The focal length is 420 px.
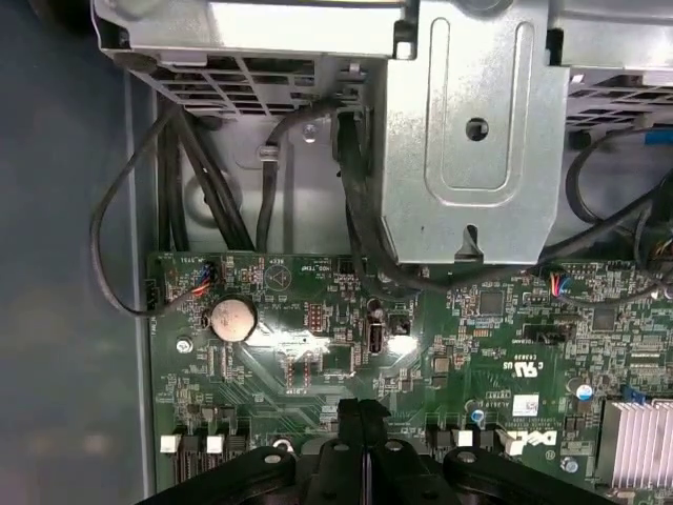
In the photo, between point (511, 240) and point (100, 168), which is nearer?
point (511, 240)

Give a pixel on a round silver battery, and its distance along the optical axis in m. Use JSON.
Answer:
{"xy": [233, 316], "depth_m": 0.189}

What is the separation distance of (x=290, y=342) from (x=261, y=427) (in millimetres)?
46

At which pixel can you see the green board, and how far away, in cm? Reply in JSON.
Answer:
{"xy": [317, 357], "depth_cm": 20.1}

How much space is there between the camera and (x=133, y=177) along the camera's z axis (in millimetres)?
179

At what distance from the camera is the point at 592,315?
0.670ft

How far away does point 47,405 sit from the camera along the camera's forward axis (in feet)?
0.415

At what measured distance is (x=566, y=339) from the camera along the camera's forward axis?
0.639ft

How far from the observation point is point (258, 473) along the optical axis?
0.098 m

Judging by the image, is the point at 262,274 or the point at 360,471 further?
the point at 262,274

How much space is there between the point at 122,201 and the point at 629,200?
0.789ft

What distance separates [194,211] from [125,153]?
42 mm

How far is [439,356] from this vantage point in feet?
0.666

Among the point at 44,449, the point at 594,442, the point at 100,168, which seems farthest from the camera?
the point at 594,442

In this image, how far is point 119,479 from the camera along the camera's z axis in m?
0.173

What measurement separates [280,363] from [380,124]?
13.0 centimetres

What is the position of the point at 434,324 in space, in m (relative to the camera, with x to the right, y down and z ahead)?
(0.049, 0.032, 0.201)

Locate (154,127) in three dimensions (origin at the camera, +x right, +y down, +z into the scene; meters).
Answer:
(-0.072, -0.052, 0.165)

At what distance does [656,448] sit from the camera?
20.6 centimetres
